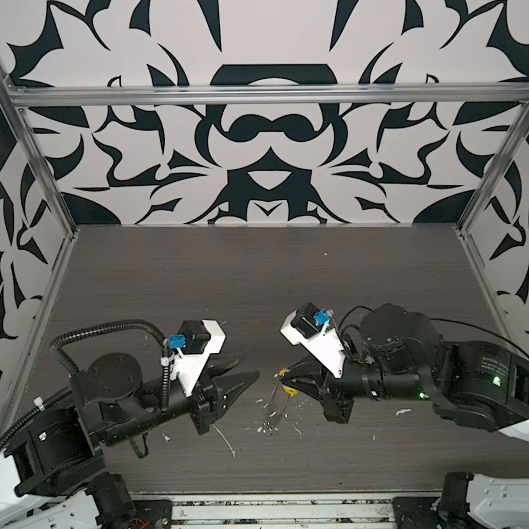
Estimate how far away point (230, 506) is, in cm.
77.8
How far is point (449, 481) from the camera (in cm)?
68.9
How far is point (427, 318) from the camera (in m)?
0.424
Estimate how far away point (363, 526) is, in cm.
75.0
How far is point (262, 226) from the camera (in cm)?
124.6
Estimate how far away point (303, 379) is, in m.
0.583
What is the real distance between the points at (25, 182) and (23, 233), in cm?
13.0
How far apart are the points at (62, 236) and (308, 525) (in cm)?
102.3
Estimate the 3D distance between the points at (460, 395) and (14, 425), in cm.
48.6
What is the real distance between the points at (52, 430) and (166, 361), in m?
0.146
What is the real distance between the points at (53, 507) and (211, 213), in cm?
83.2
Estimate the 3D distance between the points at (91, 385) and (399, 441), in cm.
66.4
